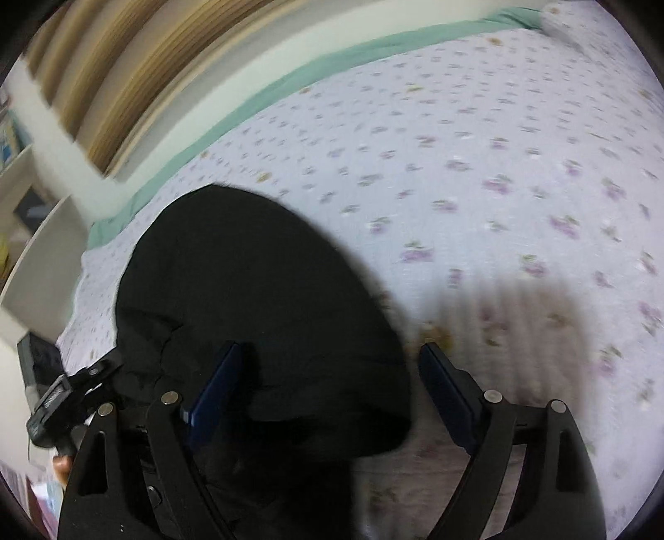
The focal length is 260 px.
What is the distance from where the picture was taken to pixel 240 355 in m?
0.10

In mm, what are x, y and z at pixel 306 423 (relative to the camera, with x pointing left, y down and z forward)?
(9, 54, 83)

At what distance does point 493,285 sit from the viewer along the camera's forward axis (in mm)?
85

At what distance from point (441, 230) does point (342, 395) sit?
0.09m

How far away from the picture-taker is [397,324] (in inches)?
3.94

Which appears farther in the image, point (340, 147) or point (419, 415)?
point (340, 147)

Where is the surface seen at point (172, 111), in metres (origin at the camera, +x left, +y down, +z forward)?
(0.390, -0.403, 0.442)

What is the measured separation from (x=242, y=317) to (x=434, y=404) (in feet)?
0.32

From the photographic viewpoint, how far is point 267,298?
0.12 meters

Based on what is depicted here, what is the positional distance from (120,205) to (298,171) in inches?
34.19

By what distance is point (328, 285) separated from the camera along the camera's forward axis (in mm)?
117

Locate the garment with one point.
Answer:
(249, 291)

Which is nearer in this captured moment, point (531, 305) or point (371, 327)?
point (531, 305)

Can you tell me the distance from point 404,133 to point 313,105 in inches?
7.46

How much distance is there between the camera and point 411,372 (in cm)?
9.1

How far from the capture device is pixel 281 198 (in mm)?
200

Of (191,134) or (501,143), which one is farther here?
(191,134)

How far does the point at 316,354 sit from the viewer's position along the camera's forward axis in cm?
9.9
